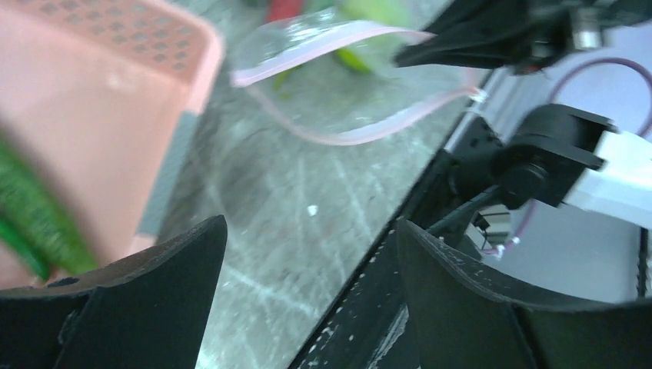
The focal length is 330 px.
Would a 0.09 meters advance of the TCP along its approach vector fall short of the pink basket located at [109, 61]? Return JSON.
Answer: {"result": true}
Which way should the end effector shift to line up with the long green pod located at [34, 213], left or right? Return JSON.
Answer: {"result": "left"}
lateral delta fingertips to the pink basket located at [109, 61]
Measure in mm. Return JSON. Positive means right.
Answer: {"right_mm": -169}
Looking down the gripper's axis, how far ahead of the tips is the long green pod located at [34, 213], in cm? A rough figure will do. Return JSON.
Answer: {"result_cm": 4}
